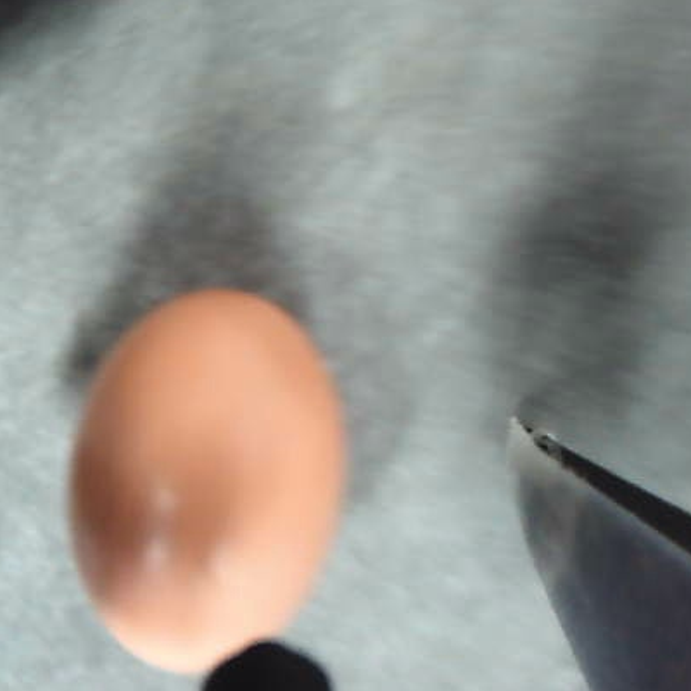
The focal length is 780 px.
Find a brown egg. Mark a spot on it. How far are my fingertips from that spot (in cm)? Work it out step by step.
Where the fingertips would meet: pixel (256, 443), depth ≈ 13.4 cm
Brown egg: pixel (206, 467), depth ≈ 11.1 cm
Forward = object depth − fingertip depth = 11.1 − 13.4 = -2.3 cm
Right of the fingertips ≈ -0.7 cm
Down from the fingertips ≈ -0.1 cm
Straight-line distance = √(forward² + right² + down²) = √((-2.3)² + (-0.7)² + (-0.1)²) = 2.4 cm
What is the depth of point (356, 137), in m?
0.14
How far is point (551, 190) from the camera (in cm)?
13.6
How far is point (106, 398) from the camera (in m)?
0.12
